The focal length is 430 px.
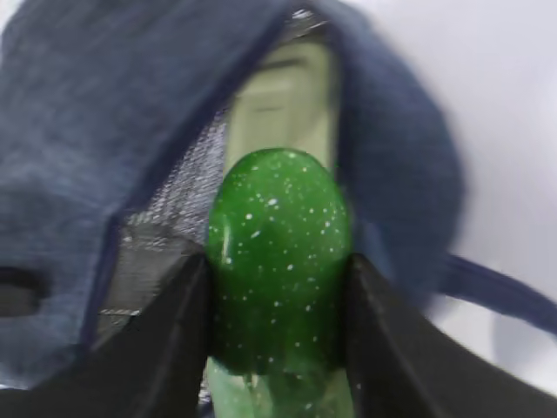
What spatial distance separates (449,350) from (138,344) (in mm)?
54

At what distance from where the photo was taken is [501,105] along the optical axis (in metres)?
0.219

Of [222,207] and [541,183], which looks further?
[541,183]

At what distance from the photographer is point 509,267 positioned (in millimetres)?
210

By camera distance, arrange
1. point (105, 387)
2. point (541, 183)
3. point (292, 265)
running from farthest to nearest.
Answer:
point (541, 183), point (292, 265), point (105, 387)

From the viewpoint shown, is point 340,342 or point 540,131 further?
point 540,131

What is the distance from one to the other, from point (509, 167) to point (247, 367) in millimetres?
173

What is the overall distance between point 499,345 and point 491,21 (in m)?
0.165

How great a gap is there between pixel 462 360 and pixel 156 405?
49 mm

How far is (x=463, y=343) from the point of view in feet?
0.734

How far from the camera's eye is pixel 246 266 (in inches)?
4.07

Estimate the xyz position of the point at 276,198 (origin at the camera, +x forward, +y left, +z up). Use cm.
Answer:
(10.5, 0.1, -0.1)

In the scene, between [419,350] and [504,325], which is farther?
[504,325]

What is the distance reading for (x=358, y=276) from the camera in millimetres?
103

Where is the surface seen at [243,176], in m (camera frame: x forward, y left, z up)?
(0.110, 0.010, 0.004)

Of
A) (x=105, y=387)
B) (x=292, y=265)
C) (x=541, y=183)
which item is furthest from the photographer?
(x=541, y=183)

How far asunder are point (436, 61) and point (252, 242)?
0.645 ft

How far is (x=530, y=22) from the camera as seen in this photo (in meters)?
0.211

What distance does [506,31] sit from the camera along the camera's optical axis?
0.723ft

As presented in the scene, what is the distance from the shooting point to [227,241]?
0.105 metres

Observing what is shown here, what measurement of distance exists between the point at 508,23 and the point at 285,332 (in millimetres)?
203

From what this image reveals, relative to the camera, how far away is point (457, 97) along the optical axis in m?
0.238

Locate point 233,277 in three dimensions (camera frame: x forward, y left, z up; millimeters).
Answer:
(105, 11, -21)
